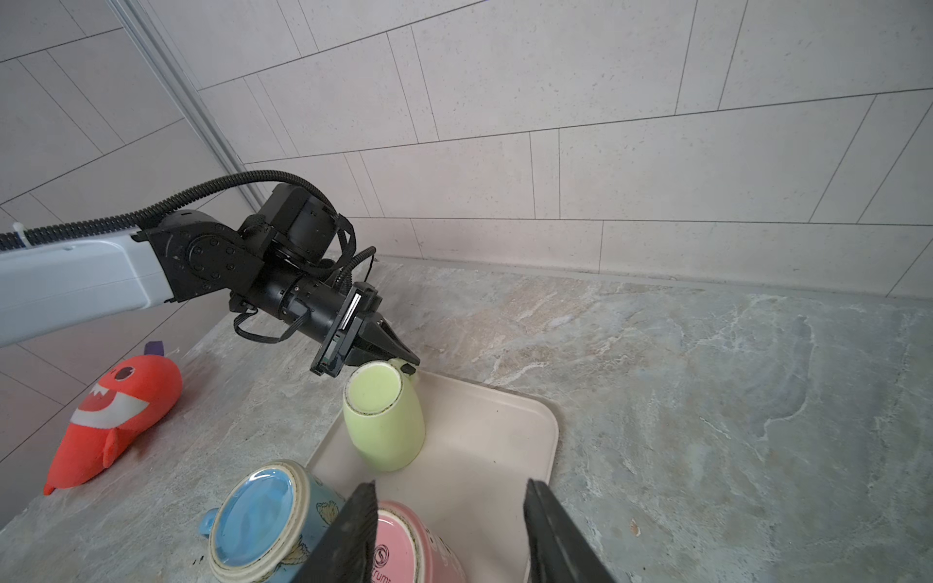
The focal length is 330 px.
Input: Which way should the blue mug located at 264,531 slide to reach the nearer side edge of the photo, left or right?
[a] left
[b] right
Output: [a] left
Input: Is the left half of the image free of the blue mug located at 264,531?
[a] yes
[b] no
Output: [b] no
